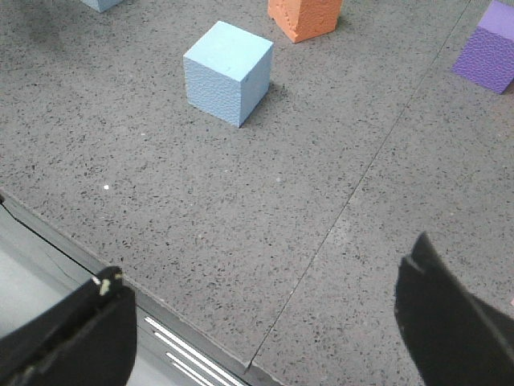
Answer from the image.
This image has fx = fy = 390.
Straight-line distance, gripper fingertips to the purple cube? Use a full sentence. -> The purple cube sits 0.423 m from the gripper's fingertips.
